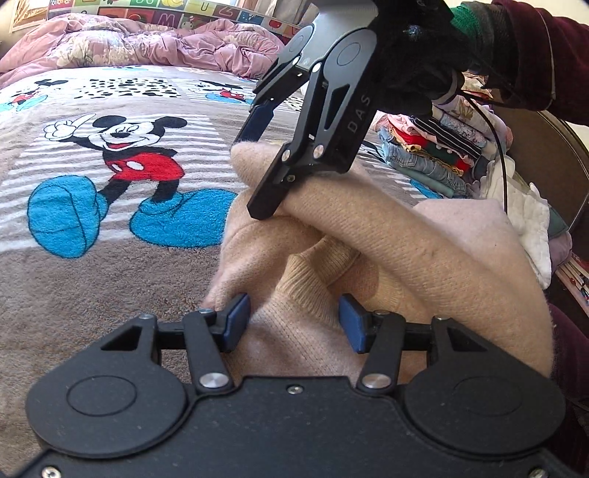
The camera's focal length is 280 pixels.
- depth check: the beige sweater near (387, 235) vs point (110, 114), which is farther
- It would be point (110, 114).
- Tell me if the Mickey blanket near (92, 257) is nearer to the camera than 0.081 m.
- No
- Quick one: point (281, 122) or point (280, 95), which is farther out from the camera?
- I'd go with point (281, 122).
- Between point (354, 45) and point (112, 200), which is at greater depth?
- Point (112, 200) is the more distant one.
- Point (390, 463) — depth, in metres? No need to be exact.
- It's about 0.03 m away.
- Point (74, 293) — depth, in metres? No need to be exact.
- It's 0.12 m away.
